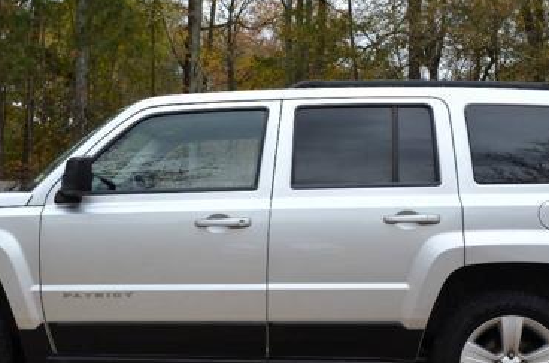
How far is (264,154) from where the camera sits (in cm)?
491

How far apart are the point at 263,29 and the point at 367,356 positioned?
3193cm

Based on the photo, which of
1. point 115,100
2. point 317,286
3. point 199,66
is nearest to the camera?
point 317,286

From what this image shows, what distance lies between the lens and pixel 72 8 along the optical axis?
23.2m

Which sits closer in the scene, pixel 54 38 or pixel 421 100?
pixel 421 100

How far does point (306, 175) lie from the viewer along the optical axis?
4885 mm

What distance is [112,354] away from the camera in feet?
15.9

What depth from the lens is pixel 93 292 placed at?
477 centimetres

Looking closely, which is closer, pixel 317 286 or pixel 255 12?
pixel 317 286

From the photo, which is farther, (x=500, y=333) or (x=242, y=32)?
(x=242, y=32)

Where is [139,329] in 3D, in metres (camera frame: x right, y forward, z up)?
(-0.75, 4.78, -0.82)

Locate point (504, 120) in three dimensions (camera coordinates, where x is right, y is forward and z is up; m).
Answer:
(1.33, 5.00, 0.35)

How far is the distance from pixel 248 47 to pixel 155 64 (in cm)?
516

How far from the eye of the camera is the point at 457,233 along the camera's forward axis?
15.5ft

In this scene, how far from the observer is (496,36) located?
20693mm

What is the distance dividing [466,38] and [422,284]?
17.0 meters

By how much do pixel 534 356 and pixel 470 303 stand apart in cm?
43

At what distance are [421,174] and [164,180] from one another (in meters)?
1.46

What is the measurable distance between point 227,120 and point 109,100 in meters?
29.8

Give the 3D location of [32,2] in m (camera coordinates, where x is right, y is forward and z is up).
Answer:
(-6.34, 22.09, 4.68)

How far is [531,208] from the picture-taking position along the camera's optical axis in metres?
4.75

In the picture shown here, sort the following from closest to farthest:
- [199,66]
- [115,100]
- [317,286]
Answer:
[317,286] < [199,66] < [115,100]

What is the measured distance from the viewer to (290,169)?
16.0 ft
